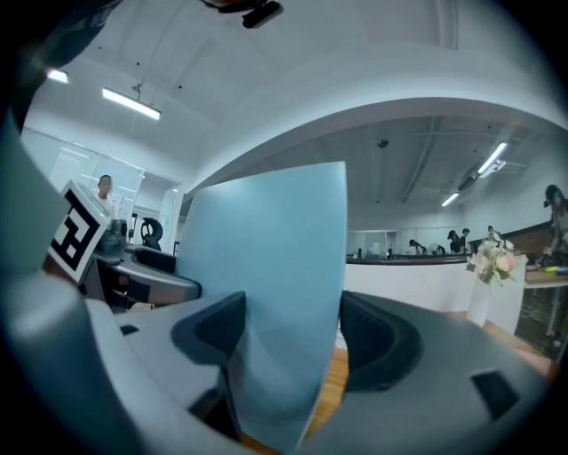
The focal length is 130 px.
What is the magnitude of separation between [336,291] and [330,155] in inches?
152.01

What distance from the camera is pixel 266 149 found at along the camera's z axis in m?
1.420

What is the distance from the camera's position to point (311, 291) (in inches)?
3.04

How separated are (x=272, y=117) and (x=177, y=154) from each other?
9.149 feet

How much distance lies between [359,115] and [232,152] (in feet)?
5.545

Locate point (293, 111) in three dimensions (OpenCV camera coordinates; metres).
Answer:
(0.029, -1.242, 1.206)

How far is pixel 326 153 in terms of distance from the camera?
126.99 inches

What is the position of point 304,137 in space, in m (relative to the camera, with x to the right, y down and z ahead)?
(0.143, -0.882, 1.201)

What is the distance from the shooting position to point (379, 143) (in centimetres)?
186.0

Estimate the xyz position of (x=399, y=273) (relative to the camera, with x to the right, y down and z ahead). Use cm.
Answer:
(50.0, 22.2, 49.2)

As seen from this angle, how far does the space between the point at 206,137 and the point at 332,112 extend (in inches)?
126.45

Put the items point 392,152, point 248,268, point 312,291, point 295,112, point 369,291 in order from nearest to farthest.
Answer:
point 312,291
point 248,268
point 369,291
point 295,112
point 392,152

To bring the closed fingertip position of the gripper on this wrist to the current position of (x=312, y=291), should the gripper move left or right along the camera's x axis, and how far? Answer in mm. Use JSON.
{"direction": "right", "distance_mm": 21}

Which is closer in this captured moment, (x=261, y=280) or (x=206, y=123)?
(x=261, y=280)

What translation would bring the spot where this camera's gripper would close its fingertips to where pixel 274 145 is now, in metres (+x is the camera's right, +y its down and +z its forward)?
(-0.170, -0.935, 1.241)

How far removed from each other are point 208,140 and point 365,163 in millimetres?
4245

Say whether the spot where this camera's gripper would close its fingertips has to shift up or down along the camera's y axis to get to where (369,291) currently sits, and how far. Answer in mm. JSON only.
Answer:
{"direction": "down", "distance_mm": 265}

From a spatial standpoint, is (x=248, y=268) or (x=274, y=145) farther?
(x=274, y=145)

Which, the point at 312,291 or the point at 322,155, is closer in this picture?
the point at 312,291

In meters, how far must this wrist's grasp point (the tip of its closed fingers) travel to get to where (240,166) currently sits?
2.006

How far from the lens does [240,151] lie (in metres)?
1.580

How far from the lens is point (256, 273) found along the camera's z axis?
0.320ft

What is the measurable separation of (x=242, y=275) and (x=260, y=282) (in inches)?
0.68

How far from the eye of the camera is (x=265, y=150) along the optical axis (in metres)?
1.436

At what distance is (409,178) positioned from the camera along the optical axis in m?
3.389

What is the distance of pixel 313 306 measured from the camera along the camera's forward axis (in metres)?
0.074

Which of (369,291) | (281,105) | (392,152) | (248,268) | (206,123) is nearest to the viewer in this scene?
(248,268)
